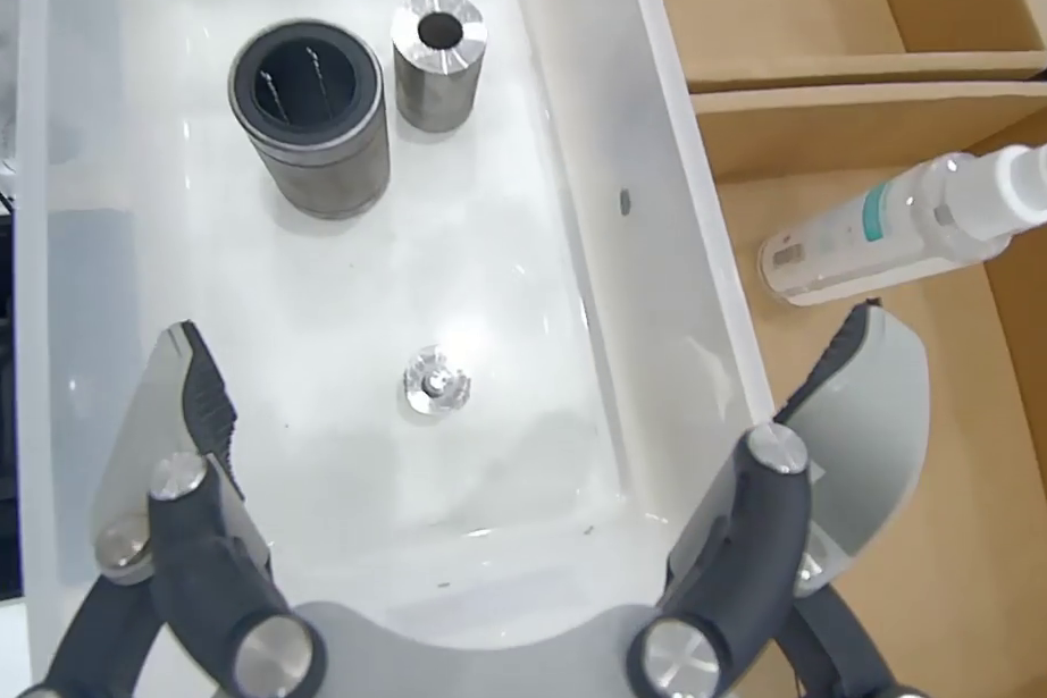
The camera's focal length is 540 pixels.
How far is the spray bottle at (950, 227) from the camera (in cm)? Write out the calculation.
Actual size ≈ 3.7 cm
Endpoints: (929, 161), (963, 265)
Size in the image = √((963 - 929)² + (265 - 161)²) = 109 px
Depth = focal length × actual size / size in the image = 540 × 3.7 / 109 = 18.3 cm
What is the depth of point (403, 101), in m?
0.246
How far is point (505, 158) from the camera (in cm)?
26.2
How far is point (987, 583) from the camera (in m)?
0.249
